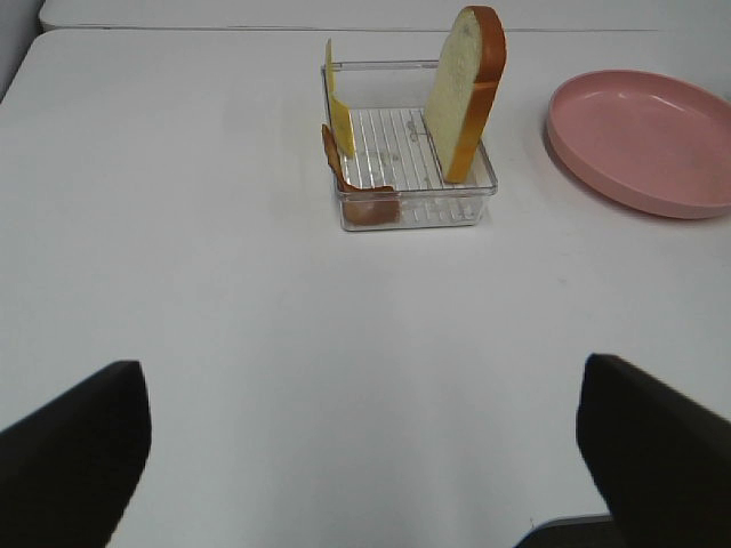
[INFO] the bread slice seen at (473, 56) approach depth from the jaw tips: 38.0 centimetres
[INFO] the cheese slice seen at (340, 122) offset from the fingertips along pointing direction: 45.0 centimetres
[INFO] gripper lateral delta to the cheese slice seen at (340, 122): left by 1.5 centimetres
[INFO] sideways alignment to the bread slice seen at (473, 56): right by 9.4 centimetres
